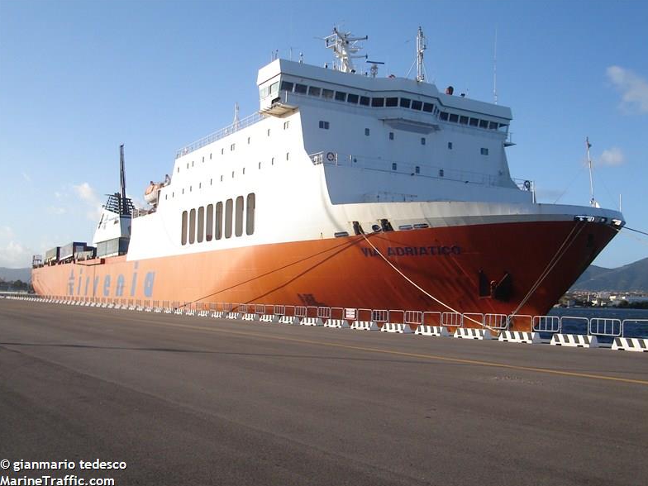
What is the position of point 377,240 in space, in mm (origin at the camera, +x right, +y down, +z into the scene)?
(1806, -98, 20670)

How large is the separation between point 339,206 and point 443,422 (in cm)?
1610

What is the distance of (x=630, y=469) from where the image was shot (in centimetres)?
509

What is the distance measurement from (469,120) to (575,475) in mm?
25298

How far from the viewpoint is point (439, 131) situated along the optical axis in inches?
1083

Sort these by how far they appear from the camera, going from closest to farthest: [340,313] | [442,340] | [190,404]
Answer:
[190,404]
[442,340]
[340,313]

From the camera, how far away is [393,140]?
87.7ft

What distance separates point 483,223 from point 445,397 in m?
11.2

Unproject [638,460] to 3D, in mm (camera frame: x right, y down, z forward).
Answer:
(2745, 1901, 5322)

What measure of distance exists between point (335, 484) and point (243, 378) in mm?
5331

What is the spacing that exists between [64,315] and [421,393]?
1067 inches

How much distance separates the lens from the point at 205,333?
1930 cm

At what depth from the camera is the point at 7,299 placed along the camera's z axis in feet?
236

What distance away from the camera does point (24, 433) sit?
20.5 feet

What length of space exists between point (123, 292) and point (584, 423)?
144 ft

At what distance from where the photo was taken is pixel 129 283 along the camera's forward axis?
4552cm

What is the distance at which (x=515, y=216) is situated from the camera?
18.2 m

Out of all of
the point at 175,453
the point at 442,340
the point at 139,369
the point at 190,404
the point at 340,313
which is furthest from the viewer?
the point at 340,313

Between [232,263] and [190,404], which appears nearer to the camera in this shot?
[190,404]

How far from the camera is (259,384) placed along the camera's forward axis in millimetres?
9116

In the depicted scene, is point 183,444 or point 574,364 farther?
point 574,364

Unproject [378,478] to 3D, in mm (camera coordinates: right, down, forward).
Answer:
(429, 1842, 4763)
